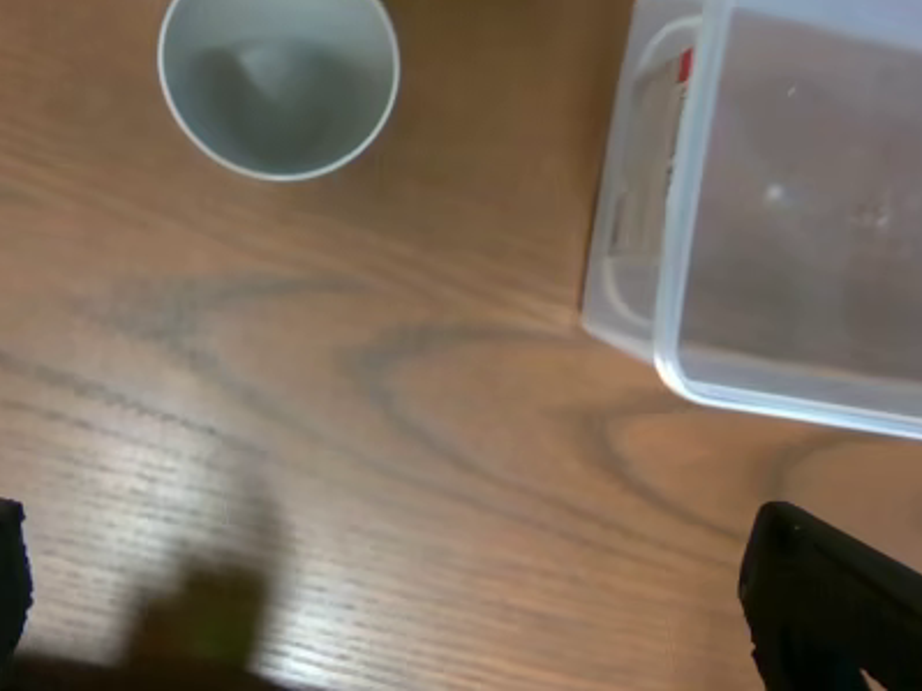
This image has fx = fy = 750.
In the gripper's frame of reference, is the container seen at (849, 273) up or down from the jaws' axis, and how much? down: 8.6 cm
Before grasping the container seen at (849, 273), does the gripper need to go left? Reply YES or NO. NO
